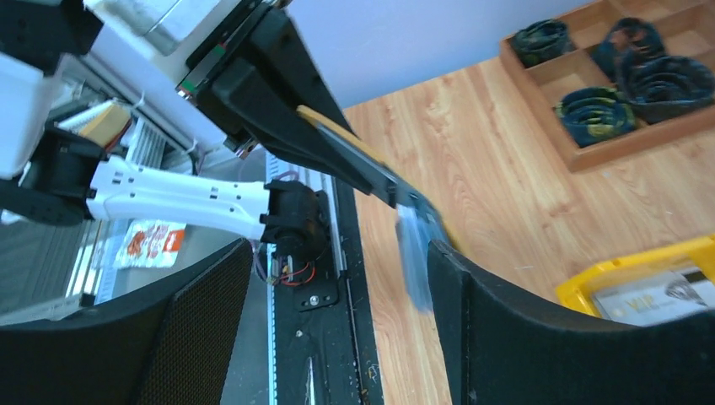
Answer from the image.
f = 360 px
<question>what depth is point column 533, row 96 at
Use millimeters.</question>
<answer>550mm, roughly.</answer>
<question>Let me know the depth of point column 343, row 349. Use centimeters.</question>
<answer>About 49.5cm.</answer>
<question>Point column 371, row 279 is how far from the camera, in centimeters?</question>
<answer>About 53.0cm from the camera.</answer>
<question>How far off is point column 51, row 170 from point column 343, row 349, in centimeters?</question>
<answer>Around 40.0cm.</answer>
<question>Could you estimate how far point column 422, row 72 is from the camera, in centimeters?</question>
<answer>Close to 69.6cm.</answer>
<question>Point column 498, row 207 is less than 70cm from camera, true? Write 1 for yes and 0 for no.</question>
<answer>1</answer>
